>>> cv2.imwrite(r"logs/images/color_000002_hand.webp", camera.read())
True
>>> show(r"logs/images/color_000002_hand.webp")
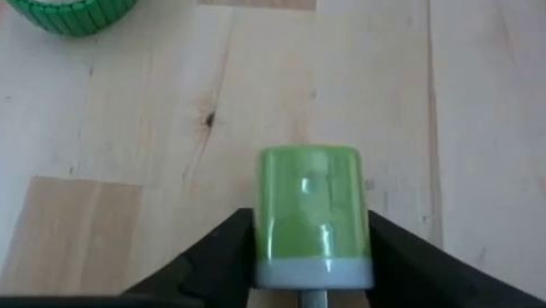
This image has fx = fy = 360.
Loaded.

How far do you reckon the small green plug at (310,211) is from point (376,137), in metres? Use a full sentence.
The estimated distance from point (376,137) to the small green plug at (310,211) is 0.049m.
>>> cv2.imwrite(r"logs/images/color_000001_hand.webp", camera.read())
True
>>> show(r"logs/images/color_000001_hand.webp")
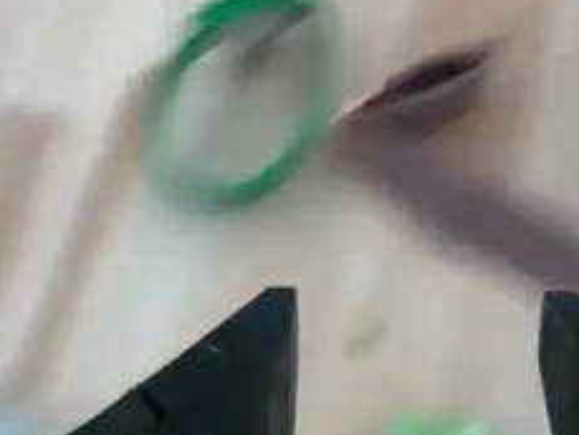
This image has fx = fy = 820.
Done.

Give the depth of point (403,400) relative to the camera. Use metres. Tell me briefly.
The z-distance from the camera to point (403,400) is 0.237m.
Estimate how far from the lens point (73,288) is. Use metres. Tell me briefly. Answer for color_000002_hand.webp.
Measured from the camera, point (73,288) is 0.108m away.
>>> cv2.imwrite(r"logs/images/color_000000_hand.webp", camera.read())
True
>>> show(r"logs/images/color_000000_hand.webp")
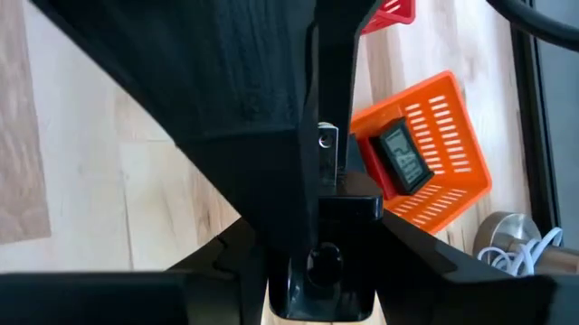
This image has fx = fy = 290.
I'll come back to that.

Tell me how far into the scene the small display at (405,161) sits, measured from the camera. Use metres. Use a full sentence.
The small display at (405,161) has a depth from the camera of 0.256m.
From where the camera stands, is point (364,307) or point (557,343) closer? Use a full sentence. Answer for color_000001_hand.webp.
Between point (364,307) and point (557,343), the one closer to the camera is point (557,343).
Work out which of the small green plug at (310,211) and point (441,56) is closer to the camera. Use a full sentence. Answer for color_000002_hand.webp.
Of the small green plug at (310,211) and point (441,56), nearest the camera position is the small green plug at (310,211).
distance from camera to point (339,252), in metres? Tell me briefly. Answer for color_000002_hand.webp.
From the lens, point (339,252) is about 0.082m away.
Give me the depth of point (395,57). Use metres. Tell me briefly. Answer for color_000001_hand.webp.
From the lens, point (395,57) is about 0.280m away.
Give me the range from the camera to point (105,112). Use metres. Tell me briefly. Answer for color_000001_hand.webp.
The distance between the lens and point (105,112) is 0.283m.
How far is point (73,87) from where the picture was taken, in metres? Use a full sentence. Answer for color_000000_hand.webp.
From where the picture was taken, point (73,87) is about 0.194m away.
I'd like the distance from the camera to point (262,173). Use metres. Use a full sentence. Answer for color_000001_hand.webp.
From where the picture was taken, point (262,173) is about 0.251m away.
